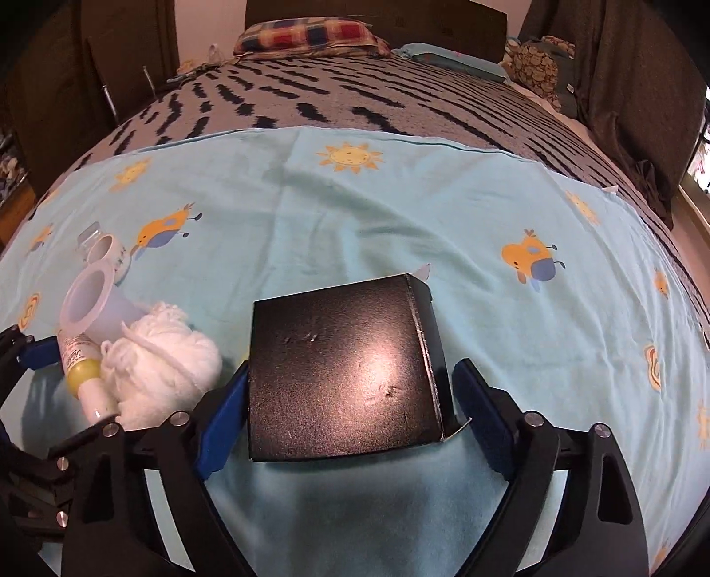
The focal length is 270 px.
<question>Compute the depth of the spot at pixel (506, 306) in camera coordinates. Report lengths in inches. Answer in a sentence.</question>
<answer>Looking through the camera, the spot at pixel (506, 306) is about 5.5 in away.</answer>
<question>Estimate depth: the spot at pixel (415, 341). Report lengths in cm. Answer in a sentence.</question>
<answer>From where the picture was taken, the spot at pixel (415, 341) is about 10.0 cm away.</answer>
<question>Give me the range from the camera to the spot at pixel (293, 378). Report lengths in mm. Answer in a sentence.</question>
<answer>Along the camera's viewing axis, the spot at pixel (293, 378) is 95 mm out.</answer>
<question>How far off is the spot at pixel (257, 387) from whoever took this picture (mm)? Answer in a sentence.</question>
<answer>The distance from the camera to the spot at pixel (257, 387) is 94 mm.</answer>
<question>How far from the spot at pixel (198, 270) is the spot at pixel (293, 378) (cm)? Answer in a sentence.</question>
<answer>The estimated distance from the spot at pixel (198, 270) to the spot at pixel (293, 378) is 10.4 cm.</answer>
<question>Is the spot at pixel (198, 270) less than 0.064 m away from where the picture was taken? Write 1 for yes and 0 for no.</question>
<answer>0</answer>
